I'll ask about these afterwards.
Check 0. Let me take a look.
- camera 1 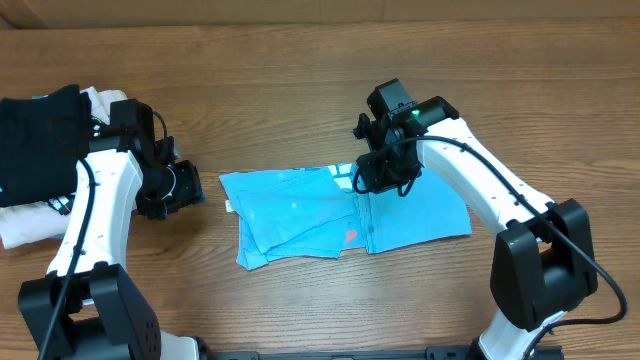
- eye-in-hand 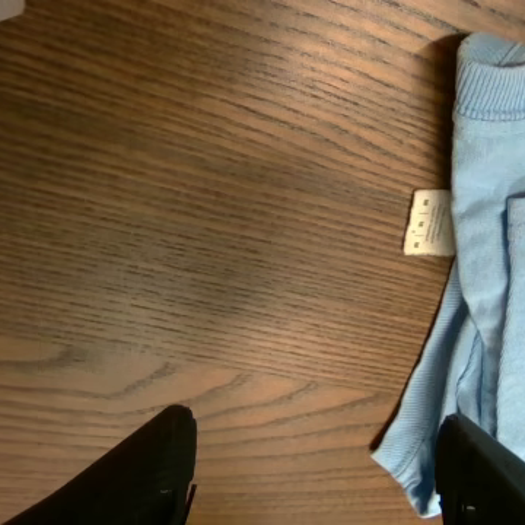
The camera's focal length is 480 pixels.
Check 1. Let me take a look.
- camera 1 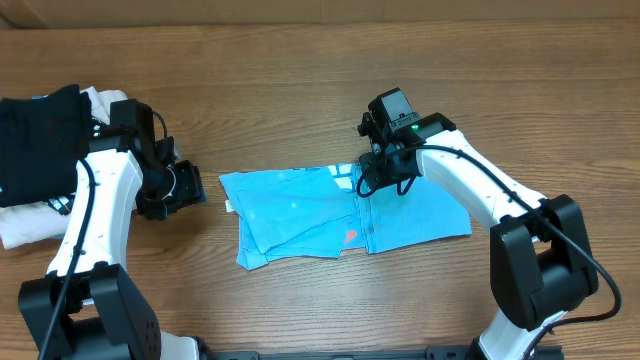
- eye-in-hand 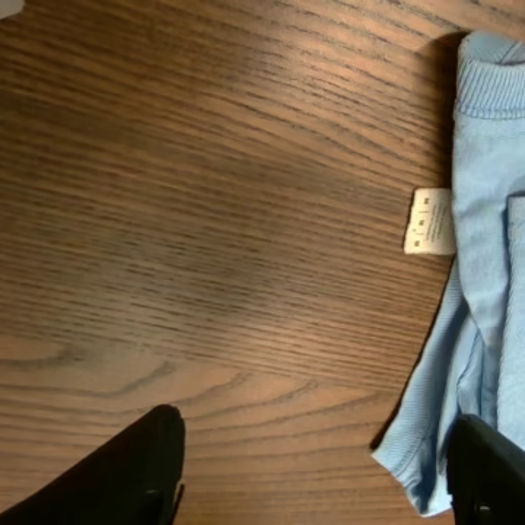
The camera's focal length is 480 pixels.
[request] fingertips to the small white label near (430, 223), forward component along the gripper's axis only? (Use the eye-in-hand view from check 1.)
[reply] 101 millimeters ahead.
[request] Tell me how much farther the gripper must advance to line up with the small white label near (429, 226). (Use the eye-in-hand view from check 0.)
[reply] 101 millimeters.
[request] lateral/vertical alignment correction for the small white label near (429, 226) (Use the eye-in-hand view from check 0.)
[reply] Translate 43 millimeters right and 4 millimeters up.
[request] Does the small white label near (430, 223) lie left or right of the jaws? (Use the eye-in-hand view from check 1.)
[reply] Hmm, right.
